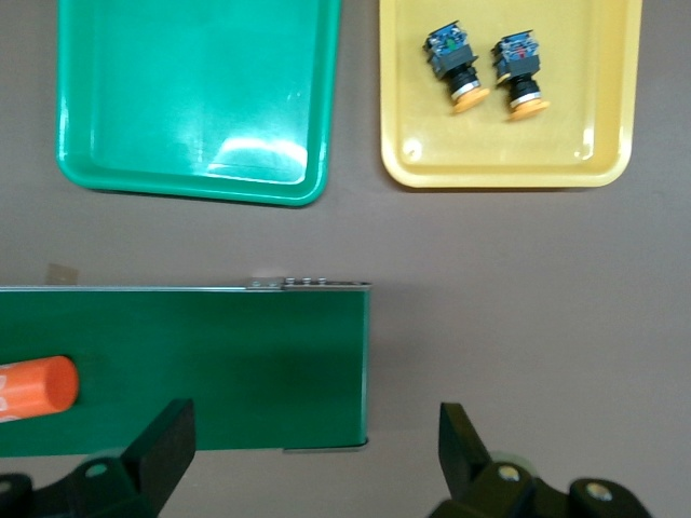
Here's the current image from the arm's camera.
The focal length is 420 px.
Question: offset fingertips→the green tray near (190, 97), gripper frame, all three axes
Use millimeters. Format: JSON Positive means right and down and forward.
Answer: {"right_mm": -143, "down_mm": -192, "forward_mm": 274}

